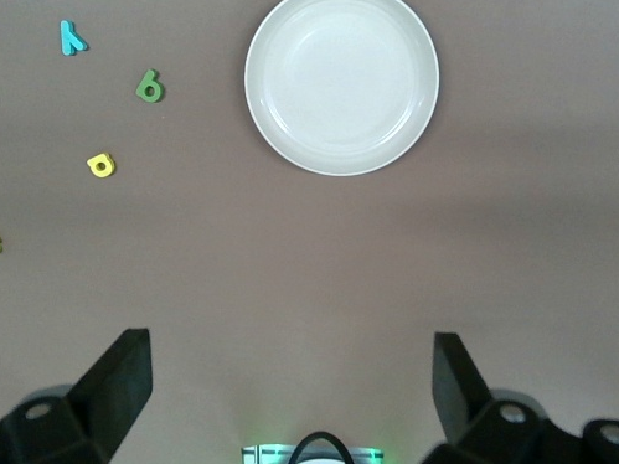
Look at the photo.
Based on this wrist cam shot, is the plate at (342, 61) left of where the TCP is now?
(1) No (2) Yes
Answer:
1
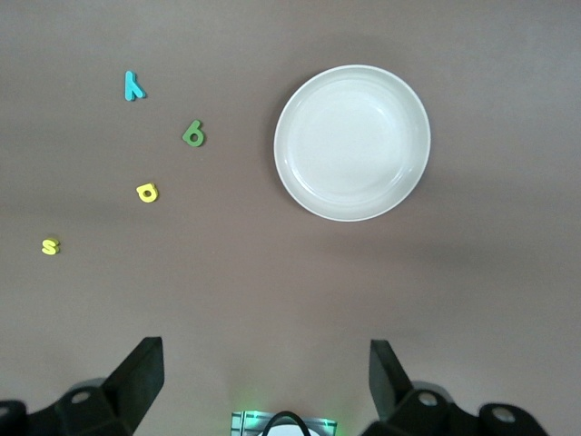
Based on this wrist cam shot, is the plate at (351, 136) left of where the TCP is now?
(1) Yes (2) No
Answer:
2
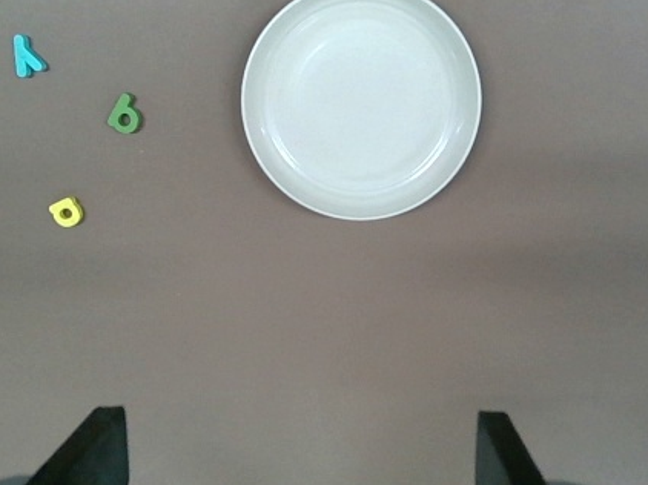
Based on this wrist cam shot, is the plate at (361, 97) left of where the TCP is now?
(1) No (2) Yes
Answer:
1
